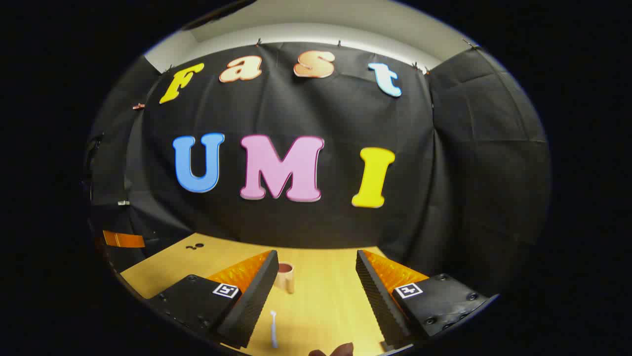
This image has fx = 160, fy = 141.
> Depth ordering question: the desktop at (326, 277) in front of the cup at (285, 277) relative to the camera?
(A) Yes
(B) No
(B)
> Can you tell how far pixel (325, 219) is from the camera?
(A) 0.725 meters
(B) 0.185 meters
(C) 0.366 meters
(A)
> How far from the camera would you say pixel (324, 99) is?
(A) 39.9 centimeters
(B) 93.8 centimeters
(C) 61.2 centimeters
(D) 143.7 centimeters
(C)
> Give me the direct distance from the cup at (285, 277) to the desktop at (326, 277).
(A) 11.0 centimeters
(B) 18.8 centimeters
(B)
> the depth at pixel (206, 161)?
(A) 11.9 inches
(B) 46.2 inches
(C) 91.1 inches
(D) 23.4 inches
(D)
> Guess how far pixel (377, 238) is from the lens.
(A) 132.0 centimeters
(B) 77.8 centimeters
(B)
